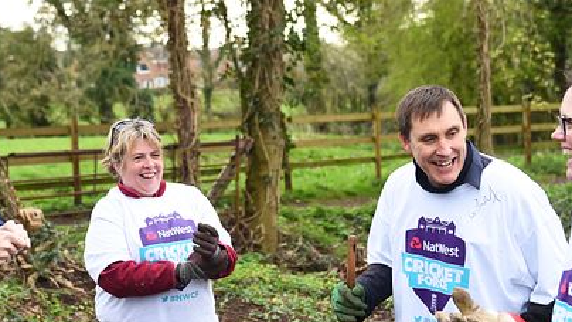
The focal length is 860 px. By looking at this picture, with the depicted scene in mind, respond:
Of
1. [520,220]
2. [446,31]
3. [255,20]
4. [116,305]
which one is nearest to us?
[520,220]

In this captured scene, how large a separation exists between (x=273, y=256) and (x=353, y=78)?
19.6 metres

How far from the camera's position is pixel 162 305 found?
323 centimetres

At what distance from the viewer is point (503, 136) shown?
23114mm

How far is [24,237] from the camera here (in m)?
2.70

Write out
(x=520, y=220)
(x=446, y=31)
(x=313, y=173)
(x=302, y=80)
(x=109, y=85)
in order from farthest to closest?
(x=109, y=85)
(x=446, y=31)
(x=313, y=173)
(x=302, y=80)
(x=520, y=220)

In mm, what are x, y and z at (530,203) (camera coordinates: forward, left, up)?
(2770, -778, -136)

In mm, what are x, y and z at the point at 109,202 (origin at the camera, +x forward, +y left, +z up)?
(3347, 686, -160)

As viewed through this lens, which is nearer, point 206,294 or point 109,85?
point 206,294

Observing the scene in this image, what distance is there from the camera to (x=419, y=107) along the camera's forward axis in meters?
2.89

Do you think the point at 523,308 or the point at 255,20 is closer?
the point at 523,308

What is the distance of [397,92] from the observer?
23.5 m

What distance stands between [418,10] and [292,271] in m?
13.3

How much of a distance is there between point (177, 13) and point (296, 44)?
161 cm

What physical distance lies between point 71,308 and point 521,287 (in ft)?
14.9

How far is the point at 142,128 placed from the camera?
3.40 m

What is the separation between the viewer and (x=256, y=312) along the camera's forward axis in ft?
22.8

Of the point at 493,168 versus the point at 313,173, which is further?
the point at 313,173

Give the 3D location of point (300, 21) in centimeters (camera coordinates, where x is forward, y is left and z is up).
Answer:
(996, -17, 159)

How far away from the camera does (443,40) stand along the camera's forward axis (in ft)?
69.5

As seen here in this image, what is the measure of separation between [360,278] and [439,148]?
2.14ft

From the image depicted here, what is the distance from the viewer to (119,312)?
3260 mm

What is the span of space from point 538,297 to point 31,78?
21642 millimetres
